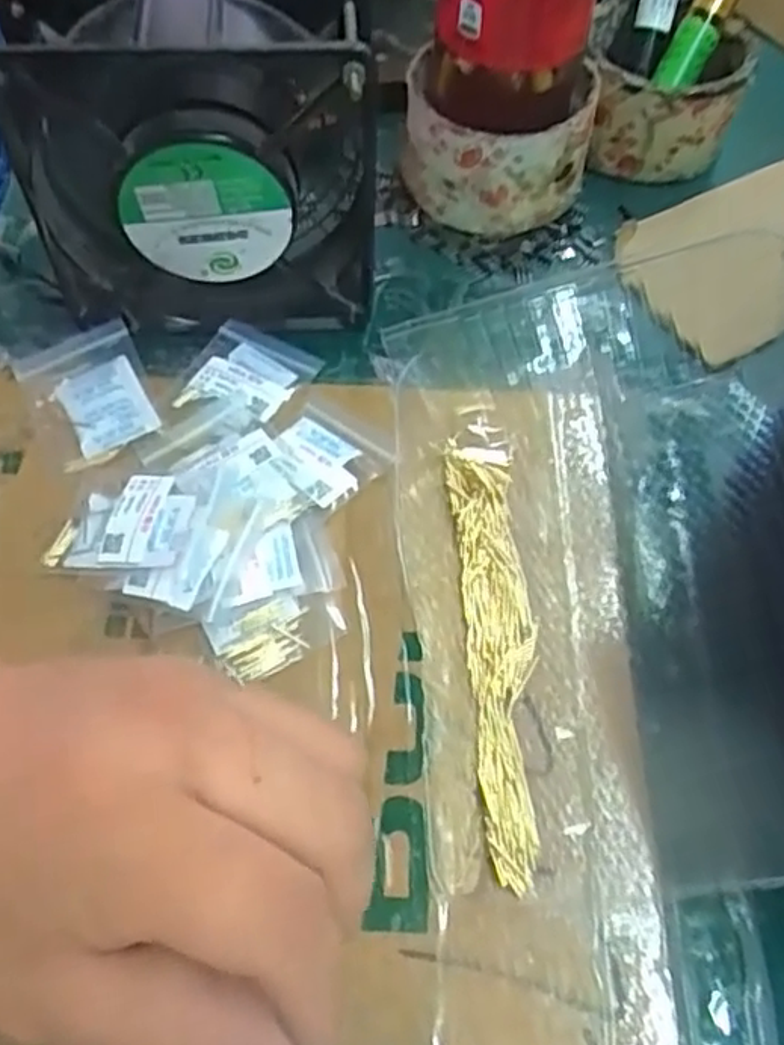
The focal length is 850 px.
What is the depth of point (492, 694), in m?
0.28
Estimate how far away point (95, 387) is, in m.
0.32
